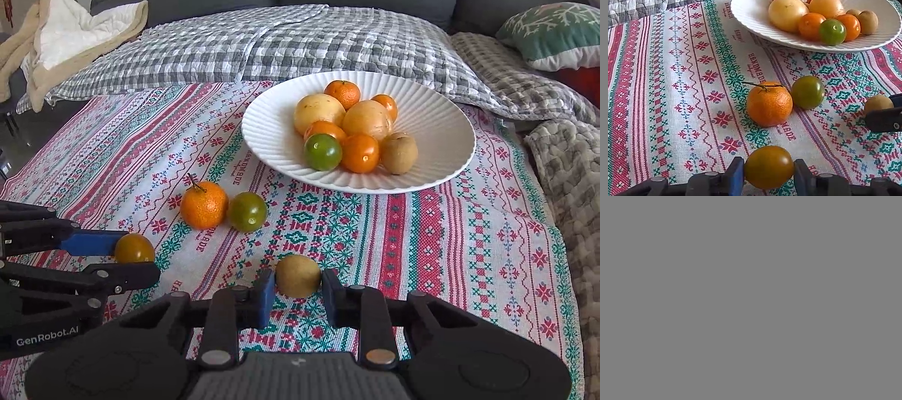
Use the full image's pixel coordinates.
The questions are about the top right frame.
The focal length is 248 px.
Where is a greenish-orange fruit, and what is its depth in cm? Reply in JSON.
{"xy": [769, 167], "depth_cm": 14.2}
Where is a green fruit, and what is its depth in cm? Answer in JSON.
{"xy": [807, 92], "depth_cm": 21.0}
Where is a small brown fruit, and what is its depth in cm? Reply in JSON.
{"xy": [877, 104], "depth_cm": 19.0}
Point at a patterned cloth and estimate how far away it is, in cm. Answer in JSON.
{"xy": [626, 95], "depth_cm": 22.5}
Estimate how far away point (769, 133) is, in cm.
20.4
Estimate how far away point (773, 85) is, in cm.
19.7
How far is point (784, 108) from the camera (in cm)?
19.7
